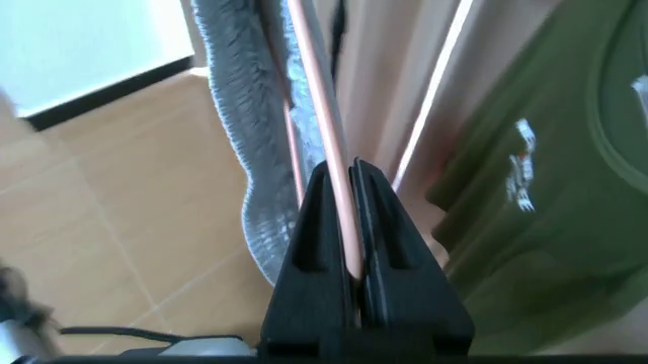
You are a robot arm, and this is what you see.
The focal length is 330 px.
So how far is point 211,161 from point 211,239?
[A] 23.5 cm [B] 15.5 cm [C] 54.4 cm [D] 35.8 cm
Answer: [D]
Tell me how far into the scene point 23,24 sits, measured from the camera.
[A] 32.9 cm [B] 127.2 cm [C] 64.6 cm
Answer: [B]
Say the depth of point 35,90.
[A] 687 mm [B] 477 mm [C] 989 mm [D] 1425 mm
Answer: [D]
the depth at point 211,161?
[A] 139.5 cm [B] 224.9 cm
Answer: [A]
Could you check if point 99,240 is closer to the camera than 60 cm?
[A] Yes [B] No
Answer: [B]
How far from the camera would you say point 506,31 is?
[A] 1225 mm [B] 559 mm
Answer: [B]
